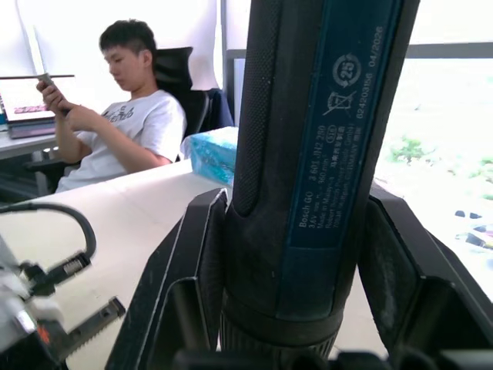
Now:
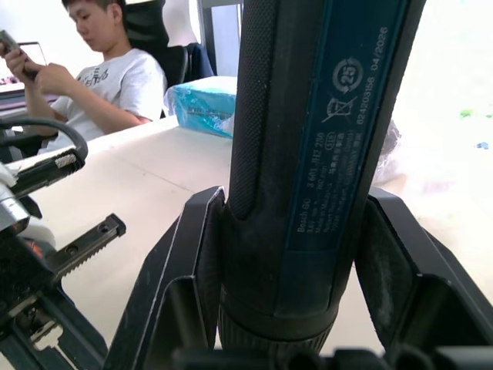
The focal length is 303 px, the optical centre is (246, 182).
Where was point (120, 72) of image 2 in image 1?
[144, 112]
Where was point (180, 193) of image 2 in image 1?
hidden
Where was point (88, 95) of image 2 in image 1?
[113, 132]
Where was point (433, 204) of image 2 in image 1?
hidden
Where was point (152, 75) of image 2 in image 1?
[173, 116]
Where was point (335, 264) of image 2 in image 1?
on the gripper
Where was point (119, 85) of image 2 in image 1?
[141, 124]
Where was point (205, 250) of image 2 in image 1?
on the gripper
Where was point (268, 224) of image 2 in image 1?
on the gripper
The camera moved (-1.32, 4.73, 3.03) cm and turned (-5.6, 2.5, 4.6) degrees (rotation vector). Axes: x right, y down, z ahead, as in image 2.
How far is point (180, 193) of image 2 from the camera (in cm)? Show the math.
Match in image 1: hidden, so can't triangulate
Depth ≈ 44.0 cm
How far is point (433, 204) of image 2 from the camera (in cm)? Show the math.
Match in image 1: hidden, so can't triangulate
Depth ≈ 34.0 cm
